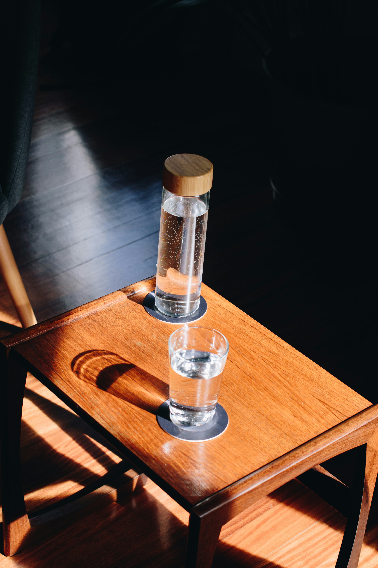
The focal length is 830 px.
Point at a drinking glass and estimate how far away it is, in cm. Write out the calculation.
Position in the image: (195, 373)
Edge pixels: (188, 426), (201, 327)
Span in the image = √((201 - 188)² + (426 - 327)²) = 100 px
Physical span ≈ 13.0 cm
Depth = focal length · physical span / span in the image = 830 · 13.0 / 100 = 107.9 cm
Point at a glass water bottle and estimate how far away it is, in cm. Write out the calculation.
Position in the image: (182, 233)
Edge pixels: (175, 316), (188, 154)
Span in the image = √((188 - 175)² + (316 - 154)²) = 163 px
Physical span ≈ 23.7 cm
Depth = focal length · physical span / span in the image = 830 · 23.7 / 163 = 120.7 cm
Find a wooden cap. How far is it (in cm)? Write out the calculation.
Position in the image: (187, 174)
Edge pixels: (162, 172), (212, 176)
Span in the image = √((212 - 162)² + (176 - 172)²) = 50 px
Physical span ≈ 6.8 cm
Depth = focal length · physical span / span in the image = 830 · 6.8 / 50 = 112.9 cm
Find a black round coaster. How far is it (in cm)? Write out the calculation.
Position in the image: (193, 430)
Edge pixels: (158, 422), (226, 427)
Span in the image = √((226 - 158)² + (427 - 422)²) = 68 px
Physical span ≈ 9.0 cm
Depth = focal length · physical span / span in the image = 830 · 9.0 / 68 = 109.9 cm
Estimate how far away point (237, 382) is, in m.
1.16
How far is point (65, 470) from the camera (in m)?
1.53
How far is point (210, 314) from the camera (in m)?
1.27
